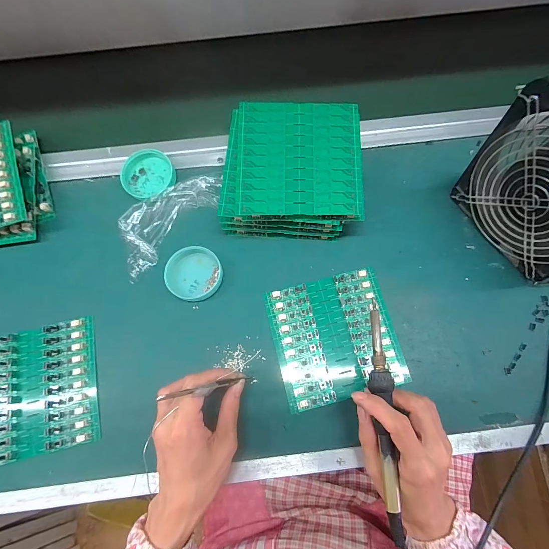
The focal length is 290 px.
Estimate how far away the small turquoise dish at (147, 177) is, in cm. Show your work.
Edges: (119, 174), (176, 174)
True size: about 7.3 cm
Size in pixels = 176 - 119 = 57 px
Depth = focal length * true size / size in pixels = 290 * 7.3 / 57 = 37.1 cm
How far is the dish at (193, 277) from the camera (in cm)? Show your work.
Edges: (163, 274), (223, 274)
True size: about 7.1 cm
Size in pixels = 223 - 163 = 60 px
Depth = focal length * true size / size in pixels = 290 * 7.1 / 60 = 34.3 cm
